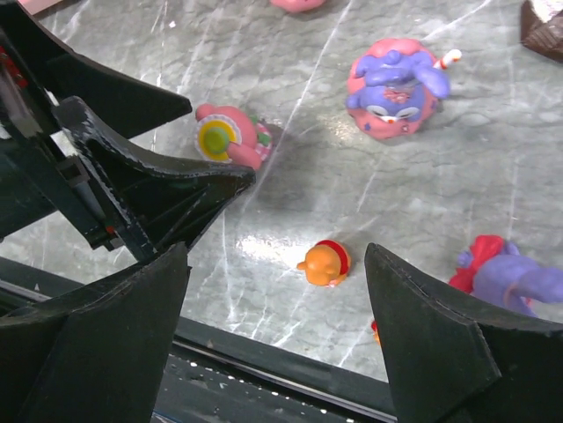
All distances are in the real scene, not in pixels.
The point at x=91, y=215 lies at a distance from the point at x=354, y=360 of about 20.3 cm.
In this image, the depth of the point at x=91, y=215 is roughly 17.4 cm.
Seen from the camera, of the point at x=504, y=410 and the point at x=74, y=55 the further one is the point at x=74, y=55.
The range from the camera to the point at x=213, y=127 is 22.3 cm.
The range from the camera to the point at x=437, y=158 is 22.8 cm.
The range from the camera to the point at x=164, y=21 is 30.1 cm.
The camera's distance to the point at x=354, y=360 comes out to 25.7 cm.
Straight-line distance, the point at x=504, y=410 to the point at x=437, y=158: 19.4 cm.
